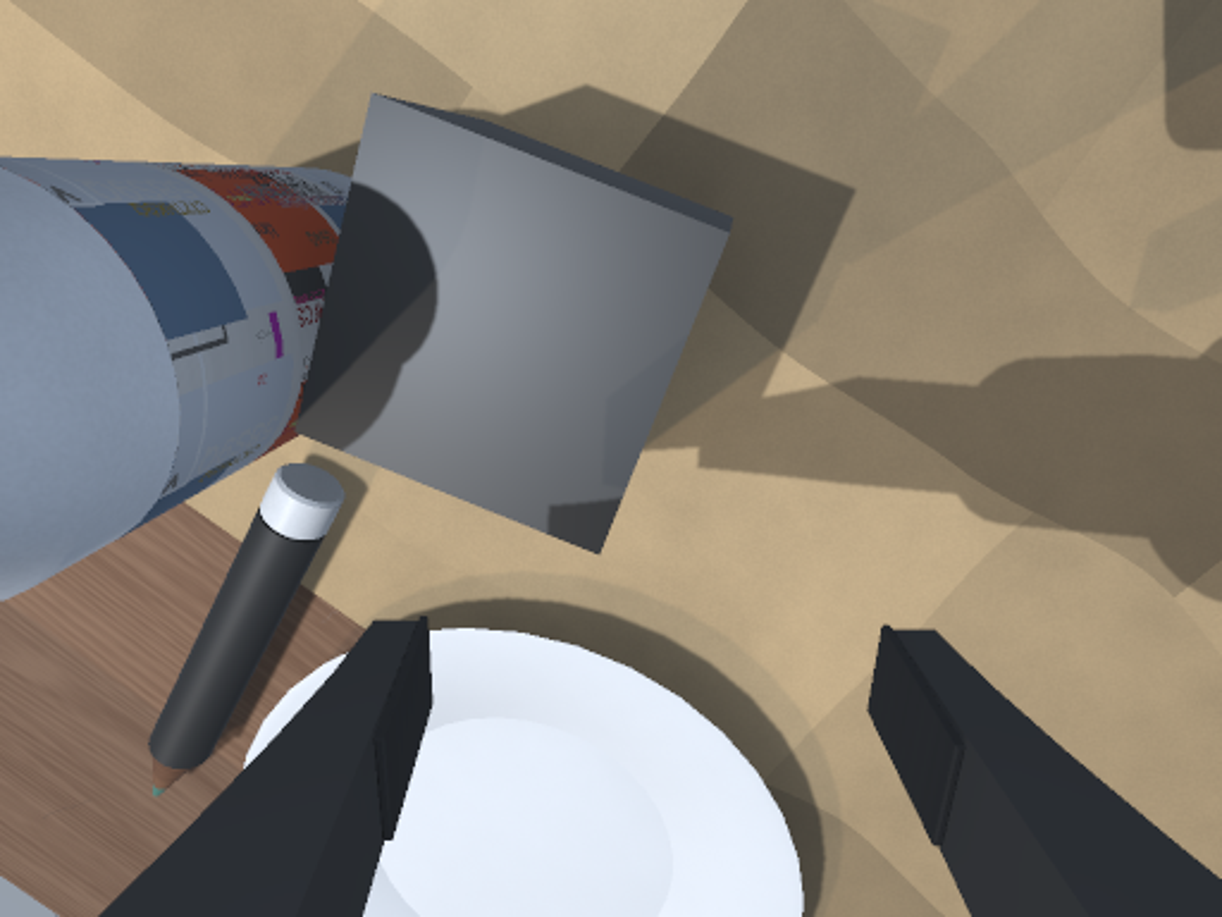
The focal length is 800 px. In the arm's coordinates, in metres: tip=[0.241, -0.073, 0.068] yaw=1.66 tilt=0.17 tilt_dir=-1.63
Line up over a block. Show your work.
Block: at (504, 318)
Going straight down, the gripper lands at: (691, 460)
Gap right in the picture ≈ -0.029 m
Gap up in the picture ≈ 0.043 m
Picture right, in the arm's axes = (cos(yaw), sin(yaw)) = (cos(1.66), sin(1.66)) = (-0.089, 0.996)
Picture up, in the arm's axes = (-sin(yaw), cos(yaw)) = (-0.996, -0.089)
Move = gap right × picture right + gap up × picture up = -0.029 × (-0.089, 0.996) + 0.043 × (-0.996, -0.089) = (-0.040, -0.033) m
New position = tip + move = (0.241, -0.073) + (-0.040, -0.033) = (0.201, -0.106) m
Distance to move = √((-0.040)² + (-0.033)²) = 0.052 m
Lined up before the move (within 0.02 m)? 0.052 ≥ 0.02, so no
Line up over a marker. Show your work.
Marker: at (244, 617)
Going straight down, the gripper lands at: (691, 460)
Gap right in the picture ≈ -0.113 m
Gap up in the picture ≈ -0.047 m
Picture right, in the arm's axes = (cos(yaw), sin(yaw)) = (cos(1.66), sin(1.66)) = (-0.089, 0.996)
Picture up, in the arm's axes = (-sin(yaw), cos(yaw)) = (-0.996, -0.089)
Move = gap right × picture right + gap up × picture up = -0.113 × (-0.089, 0.996) + (-0.047) × (-0.996, -0.089) = (0.057, -0.108) m
New position = tip + move = (0.241, -0.073) + (0.057, -0.108) = (0.298, -0.181) m
Distance to move = √(0.057² + (-0.108)²) = 0.122 m
Lined up before the move (within 0.02 m)? 0.122 ≥ 0.02, so no
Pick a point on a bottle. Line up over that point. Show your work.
Bottle: at (146, 340)
Going straight down, the gripper lands at: (691, 460)
Gap right in the picture ≈ -0.066 m
Gap up in the picture ≈ 0.043 m
Picture right, in the arm's axes = (cos(yaw), sin(yaw)) = (cos(1.66), sin(1.66)) = (-0.089, 0.996)
Picture up, in the arm's axes = (-sin(yaw), cos(yaw)) = (-0.996, -0.089)
Move = gap right × picture right + gap up × picture up = -0.066 × (-0.089, 0.996) + 0.043 × (-0.996, -0.089) = (-0.037, -0.070) m
New position = tip + move = (0.241, -0.073) + (-0.037, -0.070) = (0.204, -0.143) m
Distance to move = √((-0.037)² + (-0.070)²) = 0.079 m
Lined up before the move (within 0.02 m)? 0.079 ≥ 0.02, so no
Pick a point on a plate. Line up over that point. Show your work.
Plate: at (569, 794)
Going straight down, the gripper lands at: (691, 460)
Gap right in the picture ≈ -0.028 m
Gap up in the picture ≈ -0.102 m
Picture right, in the arm's axes = (cos(yaw), sin(yaw)) = (cos(1.66), sin(1.66)) = (-0.089, 0.996)
Picture up, in the arm's axes = (-sin(yaw), cos(yaw)) = (-0.996, -0.089)
Move = gap right × picture right + gap up × picture up = -0.028 × (-0.089, 0.996) + (-0.102) × (-0.996, -0.089) = (0.104, -0.019) m
New position = tip + move = (0.241, -0.073) + (0.104, -0.019) = (0.345, -0.092) m
Distance to move = √(0.104² + (-0.019)²) = 0.106 m
Lined up before the move (within 0.02 m)? 0.106 ≥ 0.02, so no
